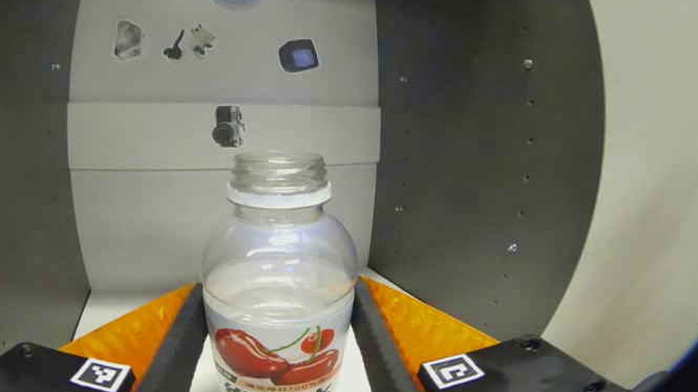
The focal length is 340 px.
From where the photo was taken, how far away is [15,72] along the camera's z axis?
12.4 centimetres

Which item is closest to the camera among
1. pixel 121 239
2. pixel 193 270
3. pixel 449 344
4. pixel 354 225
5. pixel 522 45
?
pixel 449 344

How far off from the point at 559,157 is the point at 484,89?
0.10 meters

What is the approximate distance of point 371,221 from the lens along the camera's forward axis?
42.9cm

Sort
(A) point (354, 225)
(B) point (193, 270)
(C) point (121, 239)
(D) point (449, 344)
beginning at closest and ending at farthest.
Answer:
1. (D) point (449, 344)
2. (C) point (121, 239)
3. (B) point (193, 270)
4. (A) point (354, 225)

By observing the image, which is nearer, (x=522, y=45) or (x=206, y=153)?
(x=522, y=45)

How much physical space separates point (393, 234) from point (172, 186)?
256 millimetres

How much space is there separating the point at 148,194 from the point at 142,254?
7.8 centimetres

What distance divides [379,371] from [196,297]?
84mm

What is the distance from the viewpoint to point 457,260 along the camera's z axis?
0.32 meters

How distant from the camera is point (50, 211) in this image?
0.667 feet

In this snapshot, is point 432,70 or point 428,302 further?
point 428,302

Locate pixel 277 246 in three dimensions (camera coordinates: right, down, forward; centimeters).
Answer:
(-2.4, 2.1, 11.7)

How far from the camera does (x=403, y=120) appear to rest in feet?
1.20

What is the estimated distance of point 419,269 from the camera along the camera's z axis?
36.3 cm

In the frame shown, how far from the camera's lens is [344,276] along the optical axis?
12.8 centimetres

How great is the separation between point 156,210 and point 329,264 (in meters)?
0.26

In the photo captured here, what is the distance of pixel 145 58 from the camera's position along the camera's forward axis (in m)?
0.26

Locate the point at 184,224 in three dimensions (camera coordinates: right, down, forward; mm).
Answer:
(-169, 40, 321)

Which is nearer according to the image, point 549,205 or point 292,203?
point 292,203

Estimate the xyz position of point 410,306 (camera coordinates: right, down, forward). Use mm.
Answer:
(27, 53, 133)

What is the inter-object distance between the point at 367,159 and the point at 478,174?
151mm

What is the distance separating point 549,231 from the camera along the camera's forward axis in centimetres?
22.5
